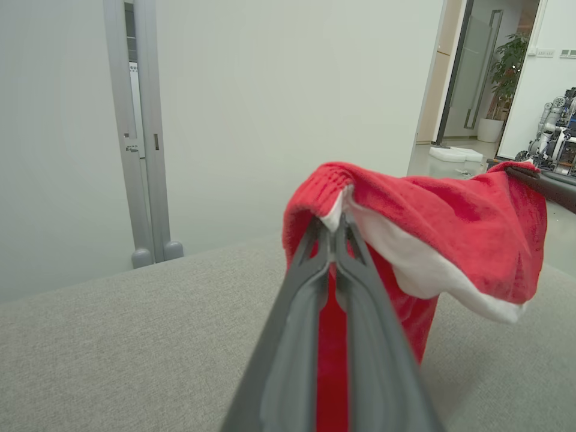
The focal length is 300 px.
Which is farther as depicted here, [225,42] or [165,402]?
[225,42]

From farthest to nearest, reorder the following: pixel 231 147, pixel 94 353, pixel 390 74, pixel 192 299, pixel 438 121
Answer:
pixel 438 121 > pixel 390 74 > pixel 231 147 > pixel 192 299 > pixel 94 353

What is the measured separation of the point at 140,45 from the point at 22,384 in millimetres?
579

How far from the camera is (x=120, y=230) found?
69.5cm

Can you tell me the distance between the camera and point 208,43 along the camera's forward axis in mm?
645

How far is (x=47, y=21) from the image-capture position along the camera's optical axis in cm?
50.0

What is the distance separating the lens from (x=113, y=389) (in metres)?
0.263

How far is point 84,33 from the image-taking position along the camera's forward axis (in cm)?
53.2

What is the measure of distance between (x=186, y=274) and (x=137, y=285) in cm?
6.1

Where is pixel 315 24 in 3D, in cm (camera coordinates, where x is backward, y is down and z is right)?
(-75.7, -51.3, 7.4)

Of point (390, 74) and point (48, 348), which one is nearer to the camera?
point (48, 348)

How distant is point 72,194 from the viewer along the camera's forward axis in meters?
0.621

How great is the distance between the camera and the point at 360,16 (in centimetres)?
81.8

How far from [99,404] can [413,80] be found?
3.977 feet

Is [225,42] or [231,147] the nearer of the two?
[225,42]

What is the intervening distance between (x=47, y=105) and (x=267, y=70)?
1.497ft

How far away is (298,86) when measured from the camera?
2.622 feet

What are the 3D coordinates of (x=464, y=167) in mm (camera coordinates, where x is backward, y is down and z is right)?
(-3081, -548, 1991)

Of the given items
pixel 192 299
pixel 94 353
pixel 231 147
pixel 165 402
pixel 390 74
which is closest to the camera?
pixel 165 402

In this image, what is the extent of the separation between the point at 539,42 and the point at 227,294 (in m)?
4.431

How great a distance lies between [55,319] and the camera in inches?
13.51

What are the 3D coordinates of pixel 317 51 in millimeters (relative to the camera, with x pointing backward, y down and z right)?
(-788, -456, 82)

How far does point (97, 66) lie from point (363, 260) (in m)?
0.675
